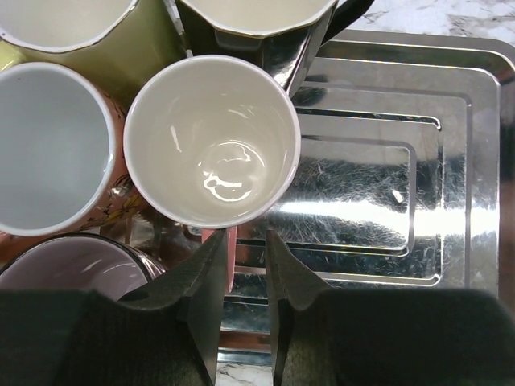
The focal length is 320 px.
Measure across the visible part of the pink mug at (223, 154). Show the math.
Actual size ≈ 8.0 cm
Edges: (154, 77), (271, 207)
Apparent size = √((271 - 154)² + (207 - 77)²) = 175 px
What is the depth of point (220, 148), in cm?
18.7
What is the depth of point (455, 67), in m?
0.255
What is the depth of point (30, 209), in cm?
15.9
